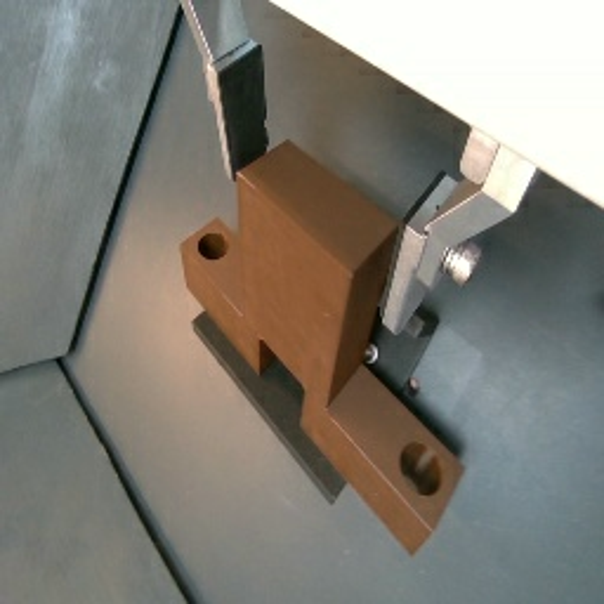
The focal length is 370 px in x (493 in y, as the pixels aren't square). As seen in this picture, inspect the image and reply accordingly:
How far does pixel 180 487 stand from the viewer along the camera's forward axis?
0.953 feet

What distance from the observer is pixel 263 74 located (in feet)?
0.48

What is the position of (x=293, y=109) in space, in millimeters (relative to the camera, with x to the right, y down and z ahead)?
(-1, -97, 246)

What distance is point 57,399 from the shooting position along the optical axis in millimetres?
350

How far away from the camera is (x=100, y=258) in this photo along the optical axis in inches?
13.72

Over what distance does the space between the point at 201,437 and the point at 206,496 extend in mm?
33

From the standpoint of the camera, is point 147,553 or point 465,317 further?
point 147,553

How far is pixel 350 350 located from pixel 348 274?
0.04 meters

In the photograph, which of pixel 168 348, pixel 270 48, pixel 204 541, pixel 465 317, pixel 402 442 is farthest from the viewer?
pixel 168 348

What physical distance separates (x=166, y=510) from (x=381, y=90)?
0.28m

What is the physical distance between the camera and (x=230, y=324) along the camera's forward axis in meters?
0.22

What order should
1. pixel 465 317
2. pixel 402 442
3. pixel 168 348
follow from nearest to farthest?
pixel 402 442, pixel 465 317, pixel 168 348

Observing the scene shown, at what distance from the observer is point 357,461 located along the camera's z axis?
0.569ft

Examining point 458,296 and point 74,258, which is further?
point 74,258

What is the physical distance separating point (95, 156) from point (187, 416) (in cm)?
18.4

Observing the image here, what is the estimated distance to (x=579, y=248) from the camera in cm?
17.0

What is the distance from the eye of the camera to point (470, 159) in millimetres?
94

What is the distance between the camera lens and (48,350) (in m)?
0.35

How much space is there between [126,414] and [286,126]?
0.757 feet

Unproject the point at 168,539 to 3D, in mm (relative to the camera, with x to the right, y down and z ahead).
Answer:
(-103, 145, 296)

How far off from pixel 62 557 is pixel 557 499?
33.8 centimetres

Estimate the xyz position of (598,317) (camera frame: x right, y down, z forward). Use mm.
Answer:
(138, 5, 166)
